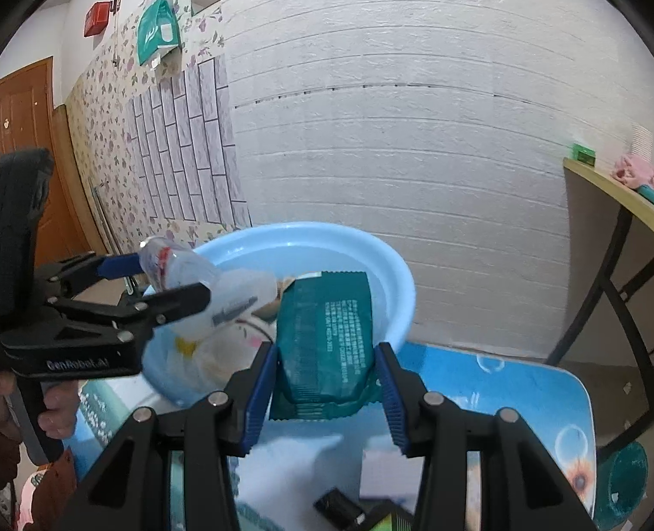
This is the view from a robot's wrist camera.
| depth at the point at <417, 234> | 65.8 centimetres |
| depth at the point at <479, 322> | 71.3 centimetres |
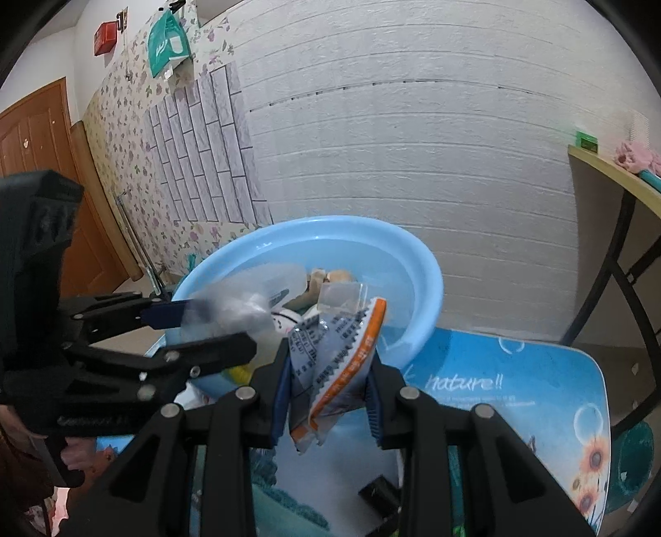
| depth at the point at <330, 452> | 17.3 centimetres |
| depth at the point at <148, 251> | 146.0 centimetres |
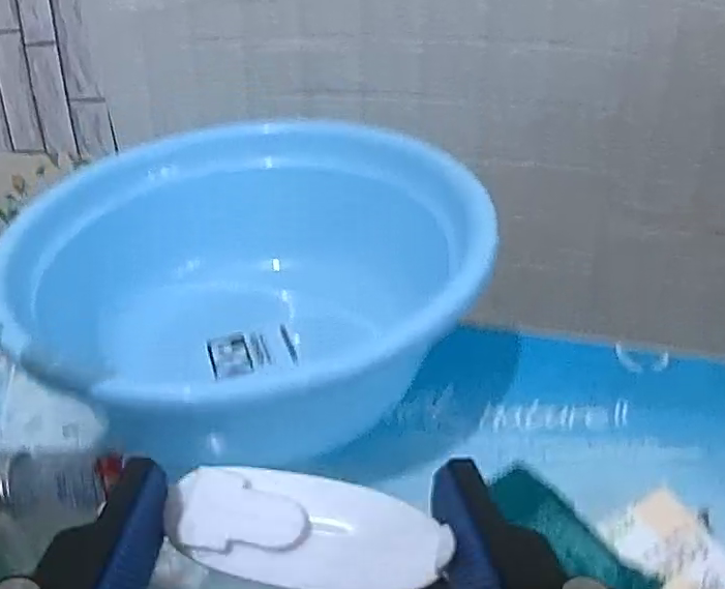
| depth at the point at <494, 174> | 78.5 centimetres |
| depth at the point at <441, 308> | 23.5 centimetres |
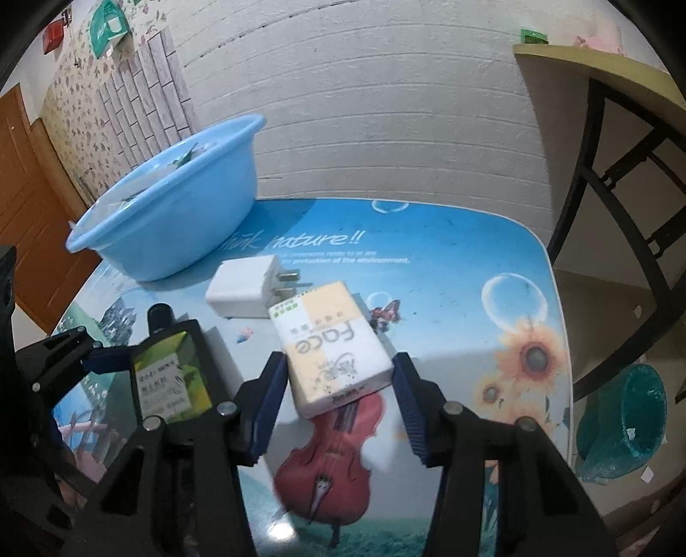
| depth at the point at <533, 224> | 60.0 centimetres |
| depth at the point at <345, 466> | 10.2 centimetres |
